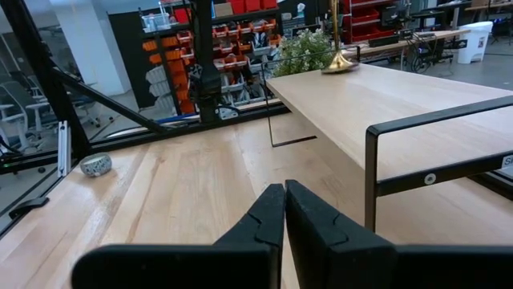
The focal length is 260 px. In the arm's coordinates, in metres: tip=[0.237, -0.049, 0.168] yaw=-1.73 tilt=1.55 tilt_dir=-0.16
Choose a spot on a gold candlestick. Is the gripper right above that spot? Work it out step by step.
Gold candlestick: at (341, 65)
Spot straight below the gripper: below the image
Offset right in the image: about 0.141 m
Offset up in the image: about 0.397 m
Image right, in the arm's axes = (cos(yaw), sin(yaw)) = (cos(-1.73), sin(-1.73)) = (-0.159, -0.987)
Image up, in the arm's axes = (-sin(yaw), cos(yaw)) = (0.987, -0.159)
Move = offset right * image right + offset up * image up = 0.141 * (-0.159, -0.987) + 0.397 * (0.987, -0.159) = (0.369, -0.202) m
Target = tip + move = (0.237, -0.049) + (0.369, -0.202) = (0.606, -0.251) m
Distance to move = sqrt(0.369^2 + (-0.202)^2) = 0.421 m
Lined up (within 0.02 m)? 0.421 >= 0.02, so no
